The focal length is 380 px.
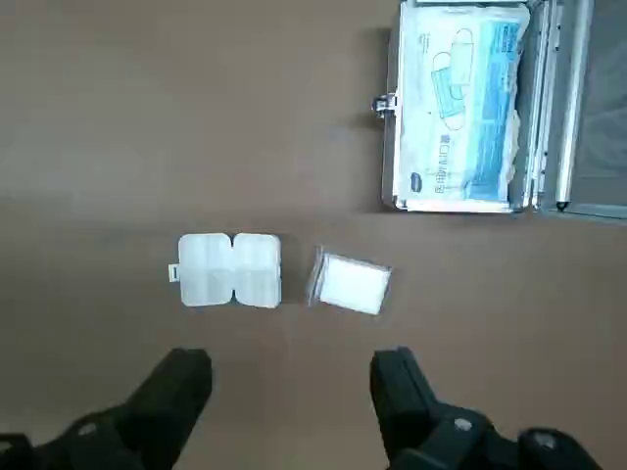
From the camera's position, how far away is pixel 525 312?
0.577m

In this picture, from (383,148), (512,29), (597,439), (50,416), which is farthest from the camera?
(50,416)

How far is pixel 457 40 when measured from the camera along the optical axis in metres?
0.439

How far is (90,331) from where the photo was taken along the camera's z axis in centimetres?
61.8

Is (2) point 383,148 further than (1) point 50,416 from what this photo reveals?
No

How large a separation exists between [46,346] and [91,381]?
0.312ft

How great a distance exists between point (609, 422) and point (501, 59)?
1.899ft

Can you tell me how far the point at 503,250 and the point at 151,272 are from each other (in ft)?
1.781

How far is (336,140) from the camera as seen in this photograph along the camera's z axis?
55.5 cm

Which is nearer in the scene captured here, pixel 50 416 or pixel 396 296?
pixel 396 296

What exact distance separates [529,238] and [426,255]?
0.504ft

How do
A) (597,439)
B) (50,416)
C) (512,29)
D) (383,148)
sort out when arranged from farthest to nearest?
1. (50,416)
2. (597,439)
3. (383,148)
4. (512,29)

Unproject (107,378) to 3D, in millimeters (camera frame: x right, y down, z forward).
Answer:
(-350, 233, 628)

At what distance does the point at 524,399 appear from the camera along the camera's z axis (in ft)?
1.952

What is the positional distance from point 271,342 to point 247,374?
0.069 metres

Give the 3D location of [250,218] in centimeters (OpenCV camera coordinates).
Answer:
(-10.1, -3.1, 57.8)

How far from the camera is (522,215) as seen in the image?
55.7cm

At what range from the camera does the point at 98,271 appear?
23.67 inches

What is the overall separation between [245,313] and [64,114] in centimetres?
41.0

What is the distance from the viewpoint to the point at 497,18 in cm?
43.1

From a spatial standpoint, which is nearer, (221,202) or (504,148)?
(504,148)

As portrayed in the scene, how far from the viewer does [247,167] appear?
0.567 meters

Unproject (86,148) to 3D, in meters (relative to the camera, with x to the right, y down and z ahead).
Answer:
(-0.351, -0.139, 0.574)
